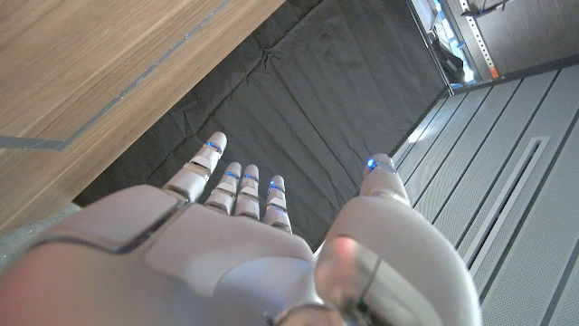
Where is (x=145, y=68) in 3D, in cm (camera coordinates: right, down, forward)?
(-24.8, -16.2, 35.3)

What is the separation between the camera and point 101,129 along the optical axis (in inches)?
15.56

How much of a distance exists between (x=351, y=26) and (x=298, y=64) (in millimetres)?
324

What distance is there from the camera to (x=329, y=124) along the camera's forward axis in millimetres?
949

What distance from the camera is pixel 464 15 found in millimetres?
1773

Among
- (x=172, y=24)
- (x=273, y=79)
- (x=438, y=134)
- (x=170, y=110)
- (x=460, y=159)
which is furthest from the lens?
(x=438, y=134)

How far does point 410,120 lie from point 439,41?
1.63 metres

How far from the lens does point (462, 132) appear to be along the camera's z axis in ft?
6.07

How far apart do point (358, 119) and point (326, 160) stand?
263mm

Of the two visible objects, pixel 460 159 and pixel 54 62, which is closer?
pixel 54 62

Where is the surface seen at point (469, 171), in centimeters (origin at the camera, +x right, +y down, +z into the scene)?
(140.8, 2.7, 153.0)

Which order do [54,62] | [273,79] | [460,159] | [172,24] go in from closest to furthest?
[54,62], [172,24], [273,79], [460,159]

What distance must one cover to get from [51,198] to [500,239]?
1.89m

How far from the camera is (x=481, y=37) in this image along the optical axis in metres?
1.79

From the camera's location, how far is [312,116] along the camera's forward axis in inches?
35.63

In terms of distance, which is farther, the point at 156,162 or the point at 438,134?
the point at 438,134

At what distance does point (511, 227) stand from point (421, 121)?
746 millimetres

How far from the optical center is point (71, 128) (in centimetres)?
32.0

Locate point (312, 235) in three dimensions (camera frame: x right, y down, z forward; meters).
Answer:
(0.135, 0.315, 1.003)

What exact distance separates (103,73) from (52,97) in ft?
0.21

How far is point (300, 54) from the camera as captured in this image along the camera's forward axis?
2.751ft

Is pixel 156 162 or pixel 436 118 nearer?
pixel 156 162

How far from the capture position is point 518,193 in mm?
1214
